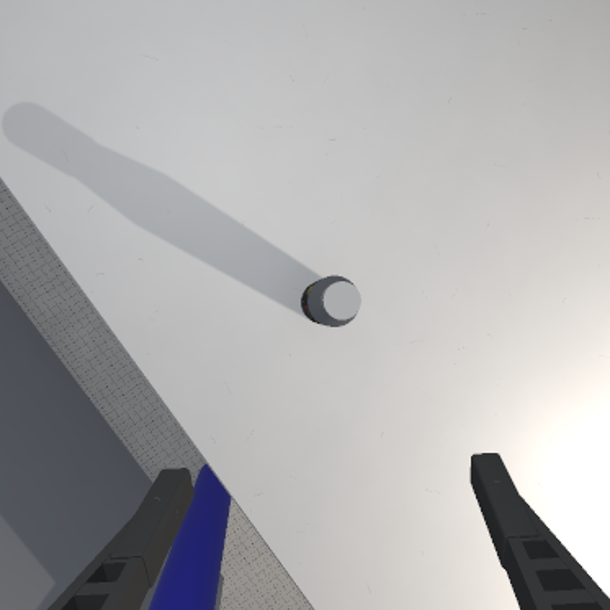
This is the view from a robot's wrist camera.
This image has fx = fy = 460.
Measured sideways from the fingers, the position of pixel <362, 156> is twenty millimetres to the right.
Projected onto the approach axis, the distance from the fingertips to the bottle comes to two hundred seventeen millimetres.
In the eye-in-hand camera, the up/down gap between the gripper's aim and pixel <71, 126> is one hundred twenty-four millimetres up.
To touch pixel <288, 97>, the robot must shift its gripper fifty-four millimetres to the left, one hundred fifty-five millimetres up and three hundred eighty-nine millimetres forward.
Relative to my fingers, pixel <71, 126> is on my left.
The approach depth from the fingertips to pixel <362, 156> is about three hundred eighty-six millimetres.
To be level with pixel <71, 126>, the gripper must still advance three hundred forty millimetres.
